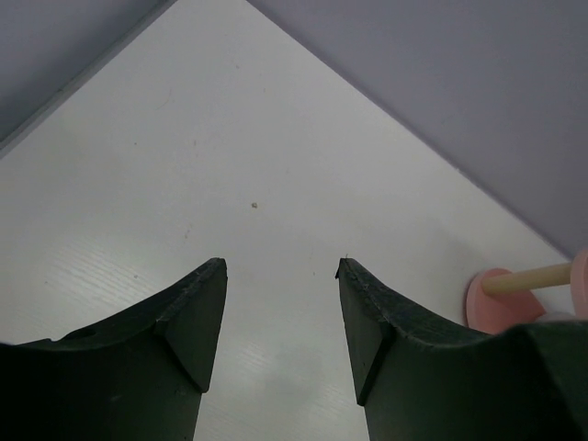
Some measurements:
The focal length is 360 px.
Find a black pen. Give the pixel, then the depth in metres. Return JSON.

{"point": null, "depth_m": null}

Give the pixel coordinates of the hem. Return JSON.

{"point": null}

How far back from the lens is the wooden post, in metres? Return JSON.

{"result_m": 0.53}

